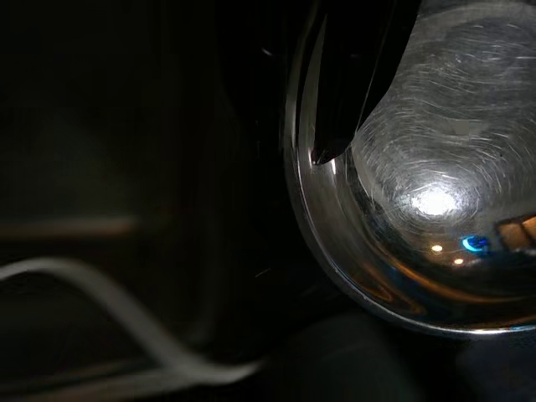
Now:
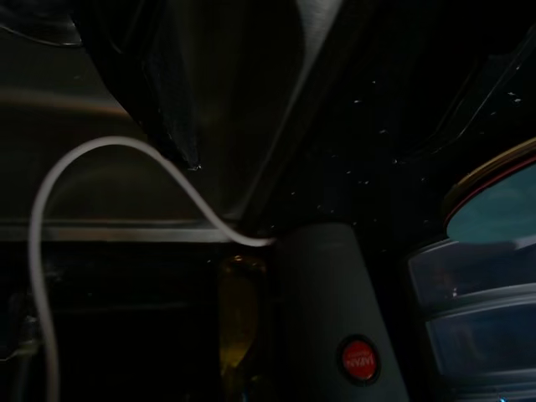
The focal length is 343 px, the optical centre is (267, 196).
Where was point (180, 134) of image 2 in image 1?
on the gripper
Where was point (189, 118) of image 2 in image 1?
on the gripper
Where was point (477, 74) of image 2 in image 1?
on the gripper
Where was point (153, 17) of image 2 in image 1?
on the gripper
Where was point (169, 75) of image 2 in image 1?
on the gripper
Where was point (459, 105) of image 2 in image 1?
on the gripper
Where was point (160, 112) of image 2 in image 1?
on the gripper
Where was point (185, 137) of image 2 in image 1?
on the gripper
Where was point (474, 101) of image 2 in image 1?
on the gripper
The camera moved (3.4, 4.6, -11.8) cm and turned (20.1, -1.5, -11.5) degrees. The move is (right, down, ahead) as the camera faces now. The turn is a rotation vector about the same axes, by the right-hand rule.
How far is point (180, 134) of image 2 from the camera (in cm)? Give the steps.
Match in image 1: it moves with the camera, so can't triangulate
Estimated depth ≈ 9.4 cm
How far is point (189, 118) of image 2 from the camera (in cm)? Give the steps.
Match in image 1: it moves with the camera, so can't triangulate
Estimated depth ≈ 10.1 cm
